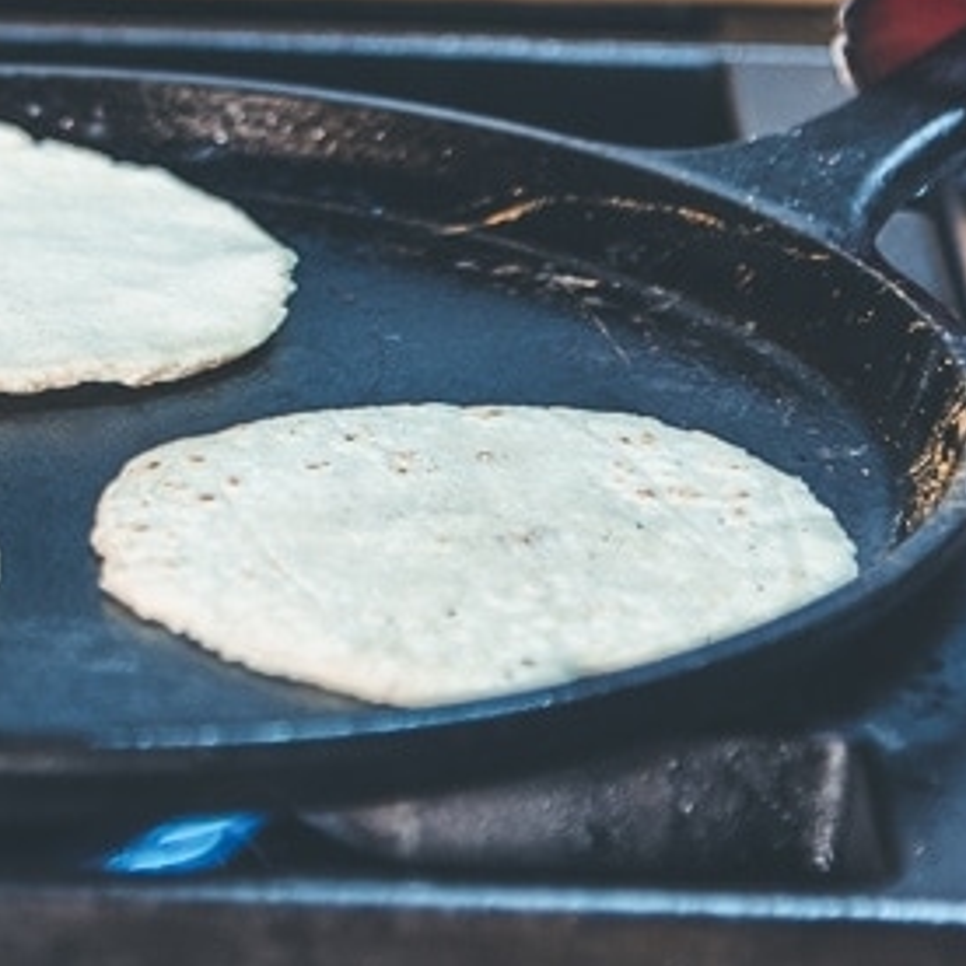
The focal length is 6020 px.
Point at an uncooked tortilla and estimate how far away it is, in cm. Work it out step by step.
Location: (460, 547)
Edges: (96, 547), (845, 547)
Size in pixels = 845 - 96 = 749 px
Physical size ≈ 11.4 cm
Distance = focal length * physical size / size in pixels = 6020 * 11.4 / 749 = 91.6 cm
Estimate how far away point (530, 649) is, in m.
0.898
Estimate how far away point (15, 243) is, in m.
1.006
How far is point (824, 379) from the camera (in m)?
0.980
